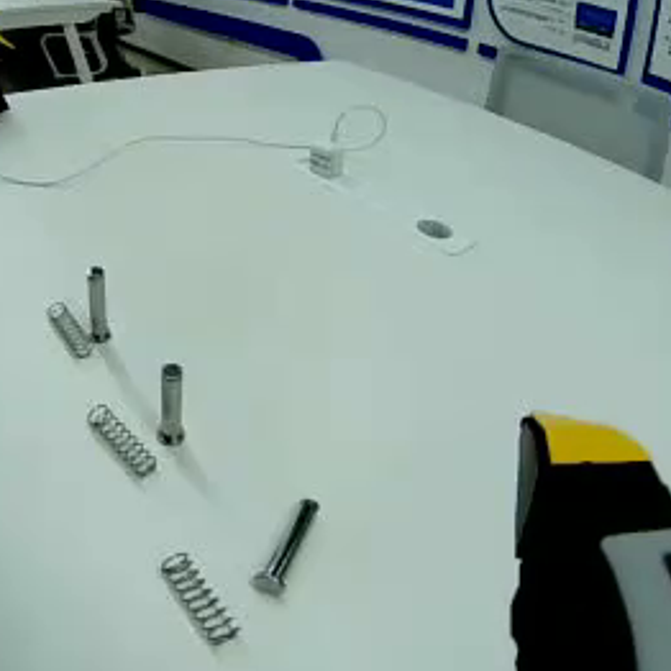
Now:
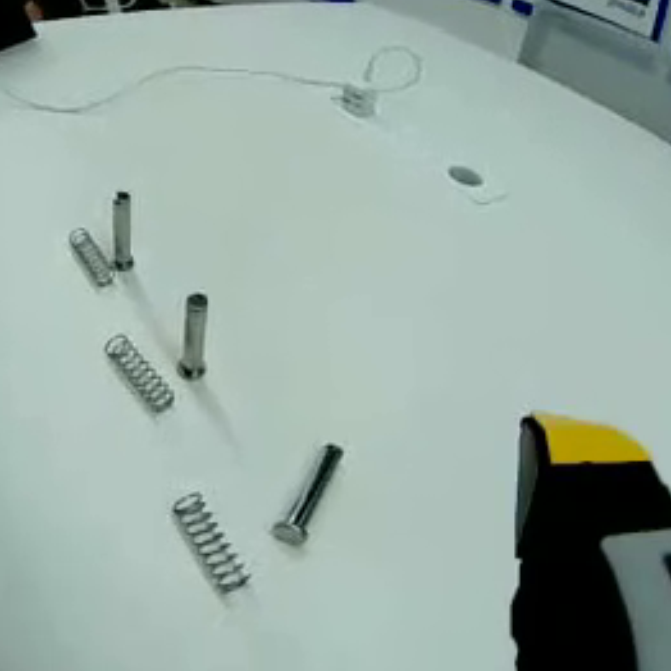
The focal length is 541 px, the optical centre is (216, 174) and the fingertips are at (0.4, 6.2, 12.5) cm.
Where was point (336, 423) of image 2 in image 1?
[312, 478]
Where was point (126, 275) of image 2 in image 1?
[104, 347]
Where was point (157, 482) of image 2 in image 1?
[144, 544]
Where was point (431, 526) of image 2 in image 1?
[409, 568]
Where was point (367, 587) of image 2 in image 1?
[350, 630]
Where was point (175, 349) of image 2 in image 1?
[154, 417]
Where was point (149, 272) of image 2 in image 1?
[125, 344]
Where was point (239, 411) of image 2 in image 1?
[218, 471]
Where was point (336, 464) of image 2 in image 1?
[312, 517]
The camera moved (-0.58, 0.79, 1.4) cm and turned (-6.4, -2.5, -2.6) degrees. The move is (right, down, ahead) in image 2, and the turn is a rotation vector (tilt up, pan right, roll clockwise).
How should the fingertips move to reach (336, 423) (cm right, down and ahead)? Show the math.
In image 1: (312, 478)
Lens distortion: too large to triangulate
Depth by eye ≈ 27.2 cm
Right of the camera ≈ 6.6 cm
Down from the camera ≈ 13.8 cm
Offset = (right, down, depth) − fingertips = (6.6, 13.8, 27.2) − (0.4, 6.2, 12.5) = (6.2, 7.6, 14.7) cm
Would closing now pinch that exact spot? no
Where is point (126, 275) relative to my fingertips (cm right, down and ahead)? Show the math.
In image 1: (104, 347)
Lens distortion: small
Without the rotation = (104, 347) rotated by (6.4, 2.5, 2.6) degrees = (125, 277)
Parallax in y = 277 − 275 = 2 px, too small to triangulate
Depth by eye ≈ 36.7 cm
Right of the camera ≈ -6.2 cm
Down from the camera ≈ 7.0 cm
Offset = (right, down, depth) − fingertips = (-6.2, 7.0, 36.7) − (0.4, 6.2, 12.5) = (-6.6, 0.8, 24.2) cm
Would closing now pinch that exact spot? no
